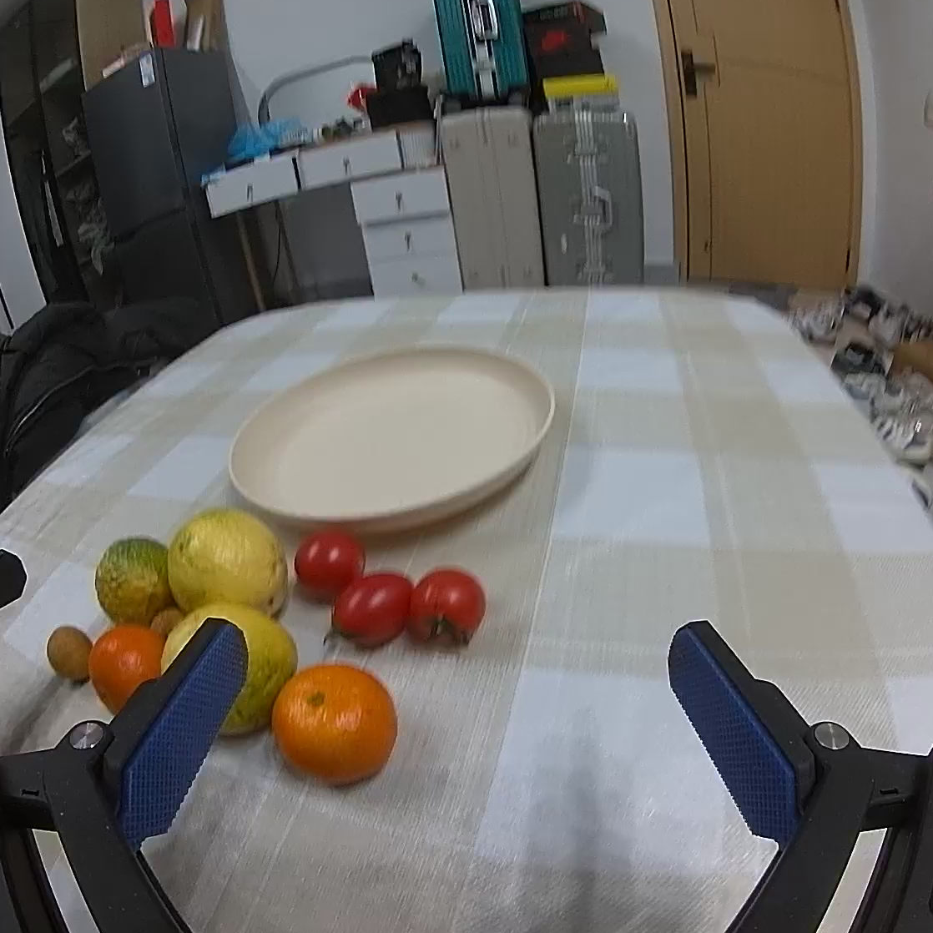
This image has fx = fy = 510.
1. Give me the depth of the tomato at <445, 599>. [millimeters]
197 mm.
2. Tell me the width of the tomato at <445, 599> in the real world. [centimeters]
3.0 cm.
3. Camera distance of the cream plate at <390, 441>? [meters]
0.342 m.
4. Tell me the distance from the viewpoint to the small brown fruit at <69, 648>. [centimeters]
19.5 cm.
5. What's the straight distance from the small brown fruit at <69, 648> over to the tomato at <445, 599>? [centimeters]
19.6 cm.
